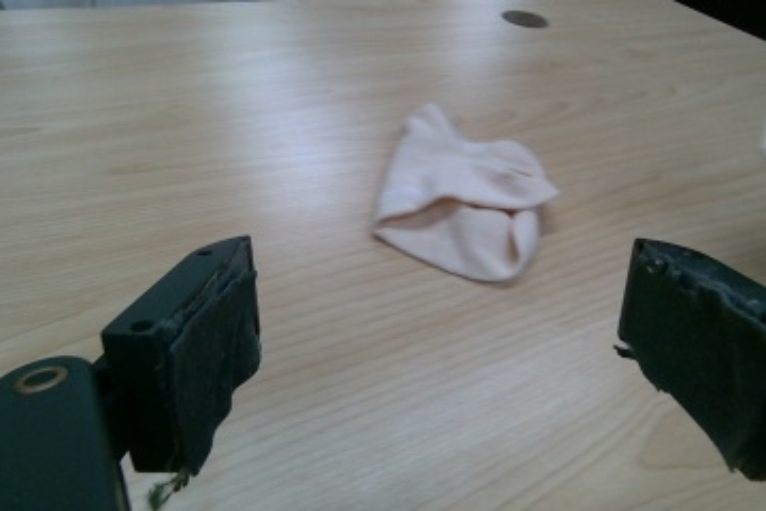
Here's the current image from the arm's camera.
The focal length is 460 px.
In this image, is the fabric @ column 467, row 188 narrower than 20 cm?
yes
